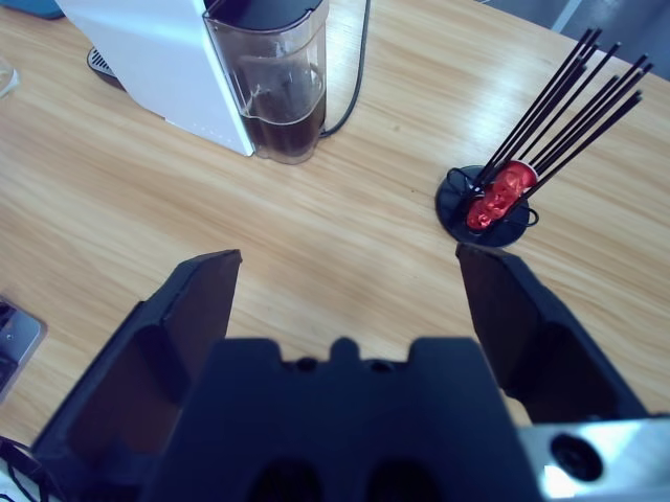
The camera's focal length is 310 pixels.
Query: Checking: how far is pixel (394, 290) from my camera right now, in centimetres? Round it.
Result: I'd say 35 centimetres.
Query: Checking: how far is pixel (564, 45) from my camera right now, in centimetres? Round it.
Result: I'd say 47 centimetres.
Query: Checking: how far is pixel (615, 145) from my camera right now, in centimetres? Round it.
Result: I'd say 42 centimetres.
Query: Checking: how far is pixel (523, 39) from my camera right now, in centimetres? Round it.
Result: I'd say 47 centimetres.
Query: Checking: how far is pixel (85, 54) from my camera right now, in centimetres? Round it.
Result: I'd say 43 centimetres.
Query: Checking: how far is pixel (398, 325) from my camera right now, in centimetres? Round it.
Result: I'd say 33 centimetres.
